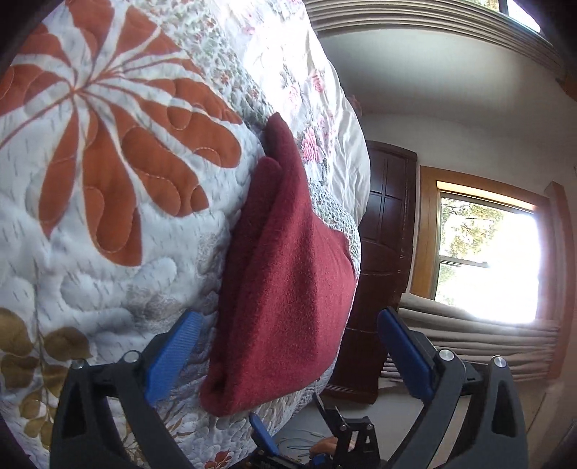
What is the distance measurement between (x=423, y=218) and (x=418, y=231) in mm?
109

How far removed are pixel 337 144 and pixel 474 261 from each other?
129.5 centimetres

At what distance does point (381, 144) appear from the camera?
1.48 m

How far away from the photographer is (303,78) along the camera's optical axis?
0.62m

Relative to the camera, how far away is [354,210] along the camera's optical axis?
1143mm

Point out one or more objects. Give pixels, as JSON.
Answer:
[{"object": "bed", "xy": [108, 224]}]

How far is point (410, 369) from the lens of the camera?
0.07 meters

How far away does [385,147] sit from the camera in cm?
147.3

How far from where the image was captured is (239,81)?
17.6cm

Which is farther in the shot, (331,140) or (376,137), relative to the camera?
(376,137)

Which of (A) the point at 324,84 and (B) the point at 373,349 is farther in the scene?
(B) the point at 373,349

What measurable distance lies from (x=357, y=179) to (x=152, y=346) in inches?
45.74

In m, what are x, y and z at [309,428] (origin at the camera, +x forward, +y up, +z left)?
(1.172, -1.308, -0.147)

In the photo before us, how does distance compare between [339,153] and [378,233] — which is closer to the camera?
[339,153]

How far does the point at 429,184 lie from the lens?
1.37 m

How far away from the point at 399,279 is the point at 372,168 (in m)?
0.79

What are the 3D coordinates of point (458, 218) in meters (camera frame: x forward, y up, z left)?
(1.325, 0.199, -1.300)

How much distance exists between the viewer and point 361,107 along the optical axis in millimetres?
1684
